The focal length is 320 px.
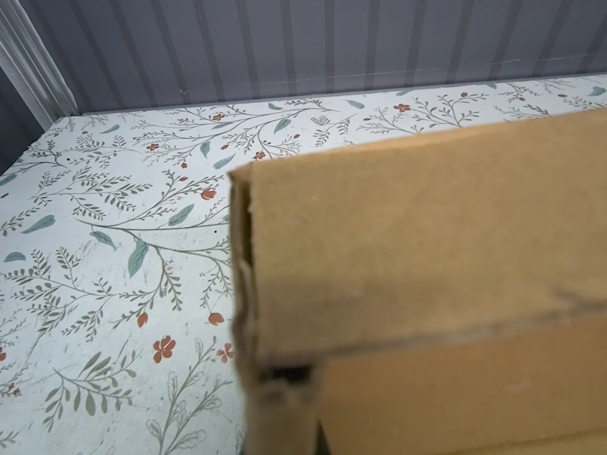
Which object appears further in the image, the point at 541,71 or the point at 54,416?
the point at 541,71

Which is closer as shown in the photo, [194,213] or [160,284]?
[160,284]

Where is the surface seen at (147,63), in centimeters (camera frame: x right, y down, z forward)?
(-23.3, -22.9, 45.2)

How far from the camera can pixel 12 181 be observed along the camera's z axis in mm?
362

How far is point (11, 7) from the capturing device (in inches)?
15.39

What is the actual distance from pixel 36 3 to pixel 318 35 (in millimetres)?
384

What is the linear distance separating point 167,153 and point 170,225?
12.0cm

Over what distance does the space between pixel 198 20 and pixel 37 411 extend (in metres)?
0.43

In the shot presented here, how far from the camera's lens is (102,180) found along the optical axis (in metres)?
0.35

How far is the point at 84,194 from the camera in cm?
33.6

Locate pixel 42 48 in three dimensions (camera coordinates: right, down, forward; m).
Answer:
(-0.384, -0.245, 0.433)

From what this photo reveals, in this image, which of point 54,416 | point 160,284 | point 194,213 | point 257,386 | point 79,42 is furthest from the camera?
point 79,42

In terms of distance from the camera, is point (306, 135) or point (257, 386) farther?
point (306, 135)

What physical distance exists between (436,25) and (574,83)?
0.576 feet

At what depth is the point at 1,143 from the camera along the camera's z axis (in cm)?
40.9

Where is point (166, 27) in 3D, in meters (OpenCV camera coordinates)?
(-0.190, -0.258, 0.418)

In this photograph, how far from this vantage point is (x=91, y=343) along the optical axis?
227 mm

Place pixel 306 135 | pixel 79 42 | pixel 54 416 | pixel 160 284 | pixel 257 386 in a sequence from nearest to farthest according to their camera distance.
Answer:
pixel 257 386, pixel 54 416, pixel 160 284, pixel 306 135, pixel 79 42

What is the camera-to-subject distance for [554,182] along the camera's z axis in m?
0.06

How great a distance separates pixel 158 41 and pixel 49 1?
0.474ft

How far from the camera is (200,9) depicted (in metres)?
0.40

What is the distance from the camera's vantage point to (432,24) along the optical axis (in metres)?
0.41

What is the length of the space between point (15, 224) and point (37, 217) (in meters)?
0.02
